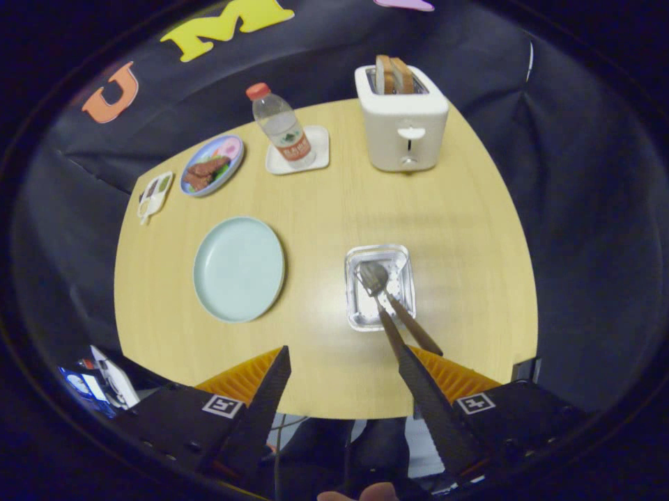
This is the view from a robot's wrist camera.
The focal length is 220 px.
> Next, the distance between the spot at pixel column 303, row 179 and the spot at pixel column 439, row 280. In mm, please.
Straight line: 311 millimeters.
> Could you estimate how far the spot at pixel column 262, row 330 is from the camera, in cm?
34.0 centimeters, roughly.
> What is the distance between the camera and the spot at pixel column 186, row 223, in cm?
About 45.3 centimeters.
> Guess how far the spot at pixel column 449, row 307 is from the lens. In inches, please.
It's roughly 11.4 inches from the lens.
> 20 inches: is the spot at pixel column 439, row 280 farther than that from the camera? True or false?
False
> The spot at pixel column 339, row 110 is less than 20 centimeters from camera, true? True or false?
False
